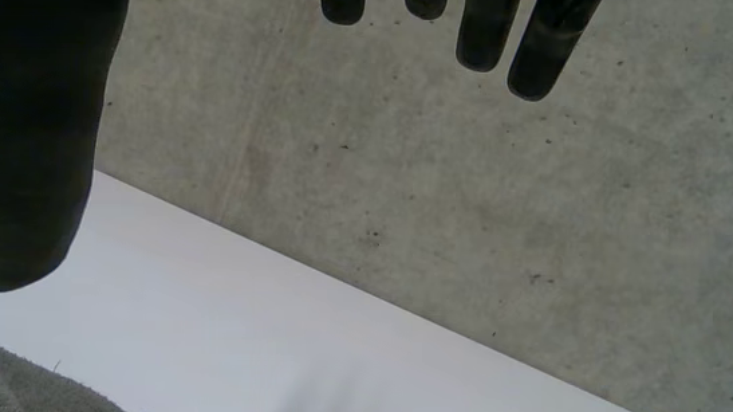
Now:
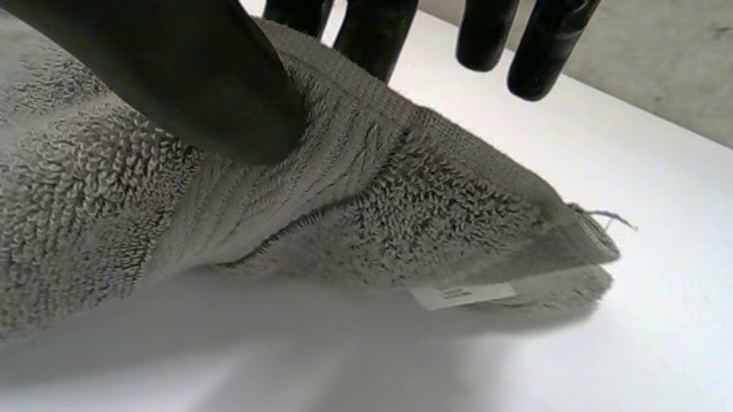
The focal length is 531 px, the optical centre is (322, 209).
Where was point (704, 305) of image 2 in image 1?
out of view
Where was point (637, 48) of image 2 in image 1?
[469, 289]
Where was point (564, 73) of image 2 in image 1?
[408, 310]
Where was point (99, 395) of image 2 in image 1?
out of view
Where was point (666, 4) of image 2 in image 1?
[488, 253]
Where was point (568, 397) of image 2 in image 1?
out of view
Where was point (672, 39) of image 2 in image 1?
[497, 282]
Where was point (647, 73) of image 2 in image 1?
[481, 311]
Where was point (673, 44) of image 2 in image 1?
[498, 287]
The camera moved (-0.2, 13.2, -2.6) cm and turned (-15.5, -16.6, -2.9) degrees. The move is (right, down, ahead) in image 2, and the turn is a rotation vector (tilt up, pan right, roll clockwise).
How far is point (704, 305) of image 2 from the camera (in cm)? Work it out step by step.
Same point in image 1: out of view, so can't triangulate
Depth ≈ 34.6 cm
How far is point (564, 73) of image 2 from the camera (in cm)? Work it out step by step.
Same point in image 1: (408, 310)
Lens distortion: small
Without the rotation = (408, 310) rotated by (15.5, 16.6, 2.9) degrees = (574, 175)
Shift in y = 175 − 73 = 102 px
Pixels from centre = 175 − 209 = -34 px
Depth = (focal length × move down − pixels from centre × move ahead) / shift = (531 × 13.2 − (-34) × (-2.6)) / 102 = (7009.2 − 88.4) / 102 = 6920.8 / 102 = 67.9 cm
